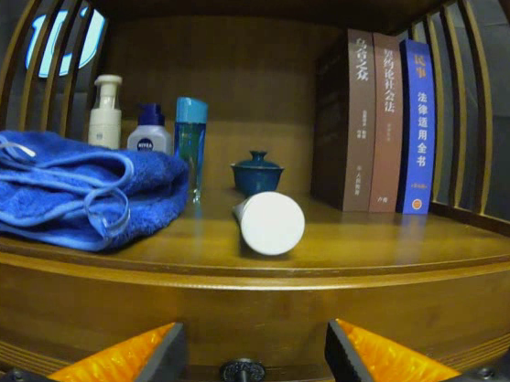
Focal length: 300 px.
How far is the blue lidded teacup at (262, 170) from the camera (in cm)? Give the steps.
True size: about 6.2 cm
Endpoints: (234, 178), (280, 166)
Size in pixels = sqrt((280 - 234)^2 + (178 - 166)^2) = 48 px
Distance = focal length * true size / size in pixels = 300 * 6.2 / 48 = 38.8 cm
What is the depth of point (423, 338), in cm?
14.8
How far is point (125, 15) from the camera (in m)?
0.392
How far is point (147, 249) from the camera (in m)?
0.167
